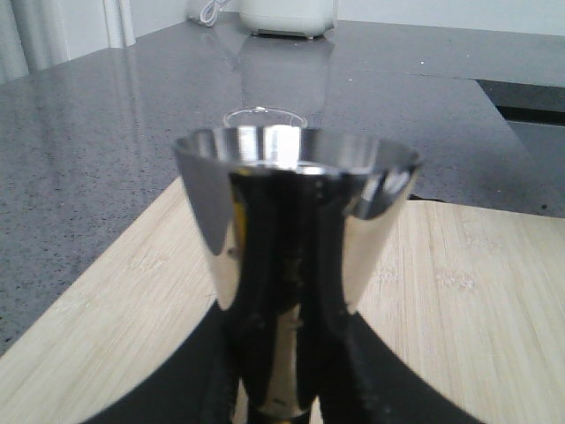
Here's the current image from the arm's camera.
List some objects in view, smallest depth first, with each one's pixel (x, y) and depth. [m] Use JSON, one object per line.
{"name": "wooden cutting board", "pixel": [472, 299], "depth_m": 0.219}
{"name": "clear glass", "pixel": [256, 116], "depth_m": 0.501}

